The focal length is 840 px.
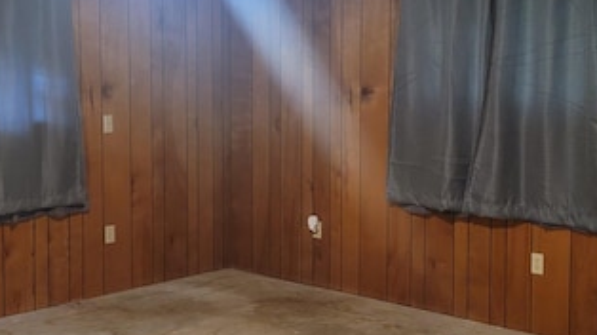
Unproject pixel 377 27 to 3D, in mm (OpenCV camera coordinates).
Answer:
(465, -826, 4972)

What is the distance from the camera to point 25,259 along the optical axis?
187 inches

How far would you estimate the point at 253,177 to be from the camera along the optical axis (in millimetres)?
5707

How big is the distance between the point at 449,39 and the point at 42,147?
232cm

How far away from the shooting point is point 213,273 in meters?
5.75

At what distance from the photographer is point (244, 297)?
16.7 ft

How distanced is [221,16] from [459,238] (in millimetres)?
2260

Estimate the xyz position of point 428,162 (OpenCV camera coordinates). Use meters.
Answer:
(0.72, -0.03, 4.71)

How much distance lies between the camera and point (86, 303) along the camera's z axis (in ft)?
16.3

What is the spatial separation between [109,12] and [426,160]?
82.6 inches

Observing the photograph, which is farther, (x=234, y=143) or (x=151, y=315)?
(x=234, y=143)

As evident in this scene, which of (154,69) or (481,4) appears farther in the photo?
(154,69)

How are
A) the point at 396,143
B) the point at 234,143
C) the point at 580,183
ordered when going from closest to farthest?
the point at 580,183 → the point at 396,143 → the point at 234,143

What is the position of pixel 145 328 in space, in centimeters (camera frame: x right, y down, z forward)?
(-81, 85, 447)

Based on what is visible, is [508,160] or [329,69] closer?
[508,160]

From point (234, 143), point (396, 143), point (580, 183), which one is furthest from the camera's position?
point (234, 143)

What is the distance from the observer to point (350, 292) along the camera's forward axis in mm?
5240

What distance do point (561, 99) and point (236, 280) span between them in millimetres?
2448

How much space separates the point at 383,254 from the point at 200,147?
148 cm

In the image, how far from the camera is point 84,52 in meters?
4.95

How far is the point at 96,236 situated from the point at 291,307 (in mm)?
1269

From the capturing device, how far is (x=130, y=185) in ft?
17.3

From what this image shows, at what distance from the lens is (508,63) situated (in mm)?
4330
